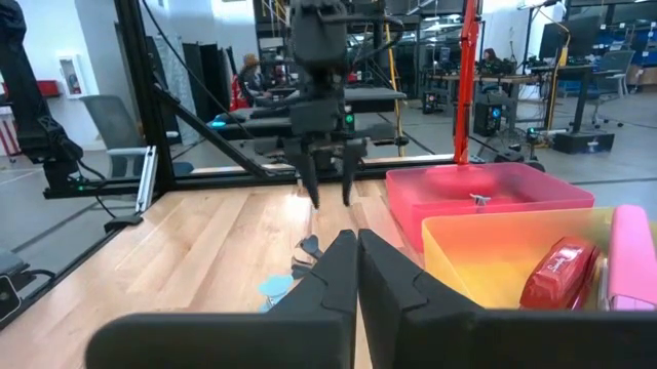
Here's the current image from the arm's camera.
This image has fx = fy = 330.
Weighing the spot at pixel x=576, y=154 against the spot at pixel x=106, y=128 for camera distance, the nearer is the spot at pixel x=106, y=128.
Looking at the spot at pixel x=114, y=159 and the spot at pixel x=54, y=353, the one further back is the spot at pixel x=114, y=159.
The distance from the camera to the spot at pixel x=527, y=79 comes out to 13 feet.
